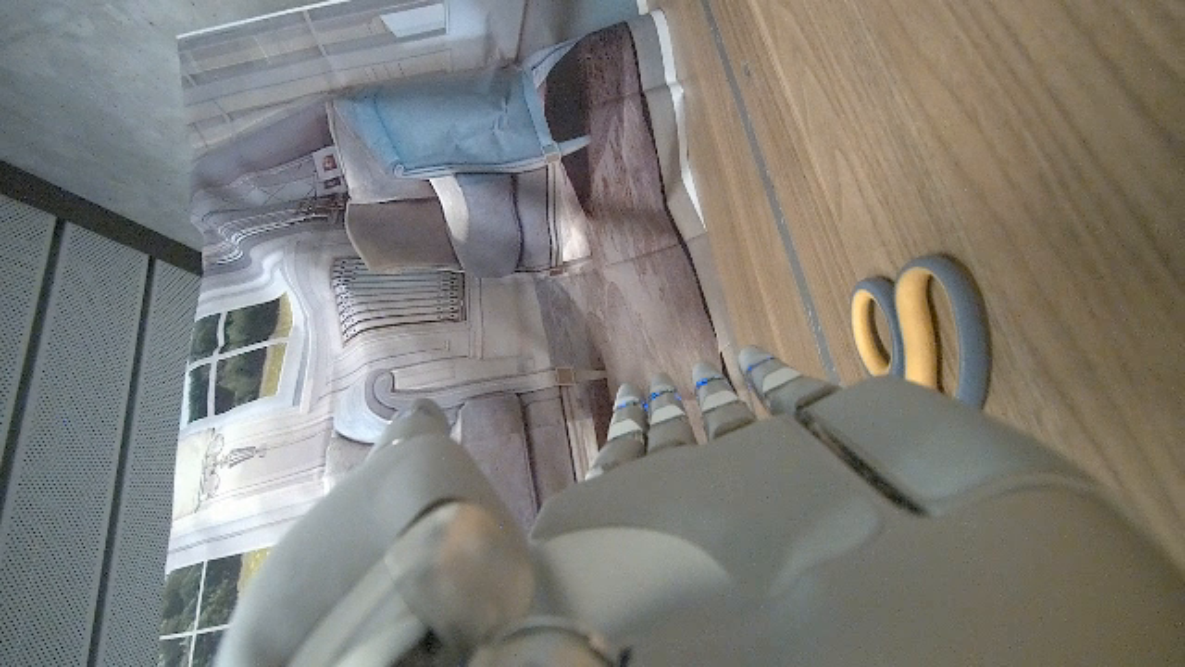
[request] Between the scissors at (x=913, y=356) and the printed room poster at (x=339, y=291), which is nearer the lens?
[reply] the scissors
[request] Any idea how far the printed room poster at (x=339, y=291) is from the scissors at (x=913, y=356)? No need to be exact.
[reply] approx. 26 inches
